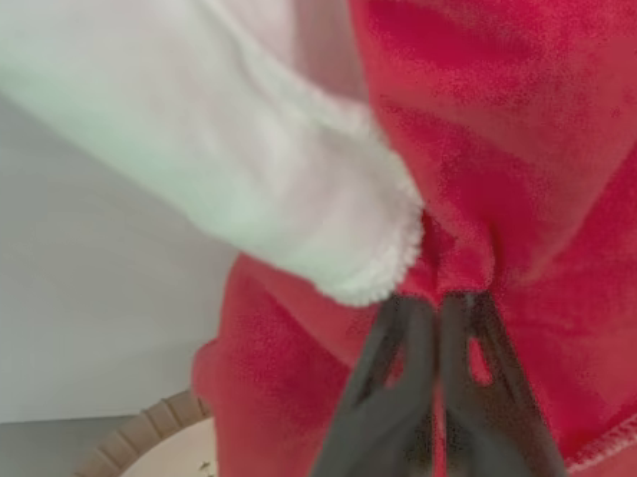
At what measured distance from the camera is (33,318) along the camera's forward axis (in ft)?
0.89

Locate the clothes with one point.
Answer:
(619,30)

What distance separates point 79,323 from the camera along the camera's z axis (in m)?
0.28

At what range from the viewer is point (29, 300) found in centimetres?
25.6

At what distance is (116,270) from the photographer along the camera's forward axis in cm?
23.9

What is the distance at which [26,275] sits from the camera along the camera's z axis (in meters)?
0.24

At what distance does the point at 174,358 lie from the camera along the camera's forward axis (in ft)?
1.01
